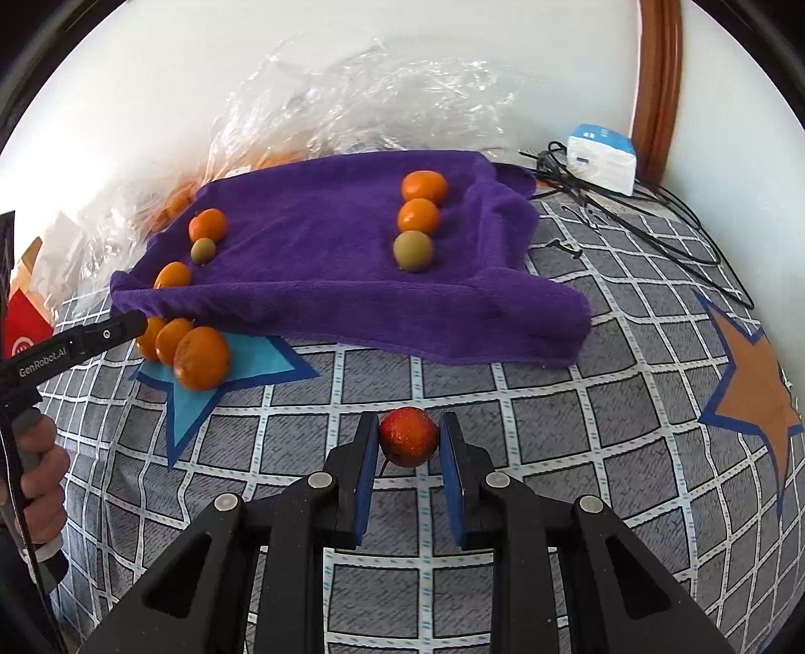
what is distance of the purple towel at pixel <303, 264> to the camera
approx. 22.0 centimetres

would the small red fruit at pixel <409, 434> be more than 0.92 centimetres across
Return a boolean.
true

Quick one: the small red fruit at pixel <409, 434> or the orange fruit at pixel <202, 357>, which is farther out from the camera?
the orange fruit

